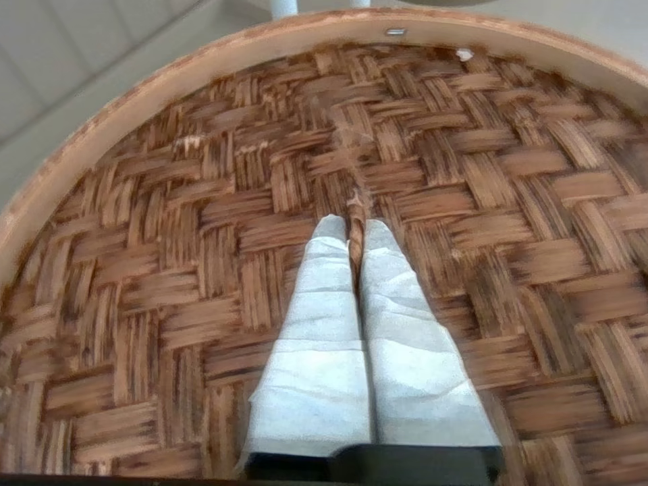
Depth of the lid at (487,202) minus depth of the surface at (300,298)? Close to 1.8 inches.
Depth of the surface at (279,71) minus depth of the surface at (233,325)? Close to 2.8 inches.
Depth of the surface at (30,239) minus depth of the surface at (277,425)? Close to 3.5 inches.
Depth of the surface at (246,195) minus depth of the surface at (233,410)? Close to 1.6 inches.
